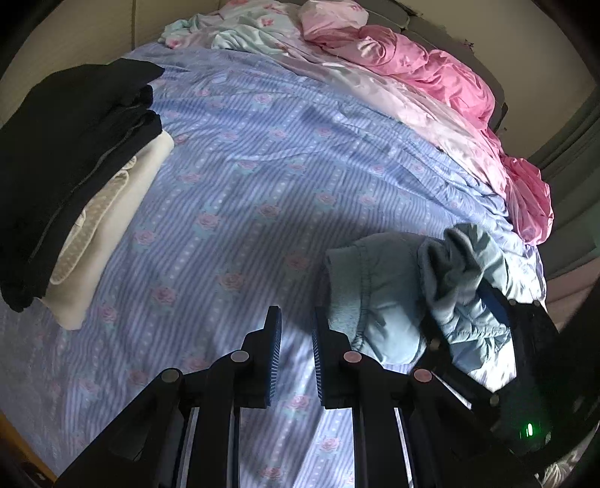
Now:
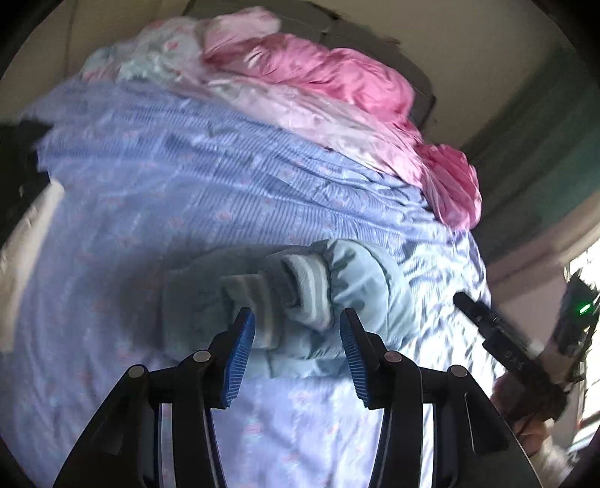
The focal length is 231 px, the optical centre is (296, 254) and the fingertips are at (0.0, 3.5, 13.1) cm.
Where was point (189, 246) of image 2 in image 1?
[341, 226]
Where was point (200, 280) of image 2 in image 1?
[369, 261]
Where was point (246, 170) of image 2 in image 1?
[382, 159]
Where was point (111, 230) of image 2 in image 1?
[246, 195]
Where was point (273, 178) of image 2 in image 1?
[406, 170]
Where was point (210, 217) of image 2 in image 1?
[355, 199]
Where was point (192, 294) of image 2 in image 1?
[361, 275]
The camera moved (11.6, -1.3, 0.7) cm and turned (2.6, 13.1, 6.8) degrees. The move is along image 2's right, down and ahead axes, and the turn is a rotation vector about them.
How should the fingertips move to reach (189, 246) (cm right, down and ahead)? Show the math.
In image 1: (341, 226)
Lens distortion: too large to triangulate
Depth ~ 25.6 cm
Right of the camera ~ -12.9 cm
Down from the camera ~ -0.9 cm
From the fingertips = (right, down, depth) - fingertips = (-12.9, -0.9, 25.6) - (0.0, 3.5, 13.1) = (-12.9, -4.4, 12.5) cm
Would the fingertips close on that exact spot? no
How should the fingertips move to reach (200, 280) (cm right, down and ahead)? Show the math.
In image 1: (369, 261)
Lens distortion: too large to triangulate
Depth ~ 20.0 cm
Right of the camera ~ -8.9 cm
Down from the camera ~ 2.4 cm
From the fingertips = (right, down, depth) - fingertips = (-8.9, 2.4, 20.0) - (0.0, 3.5, 13.1) = (-8.9, -1.1, 6.9) cm
Would the fingertips close on that exact spot? no
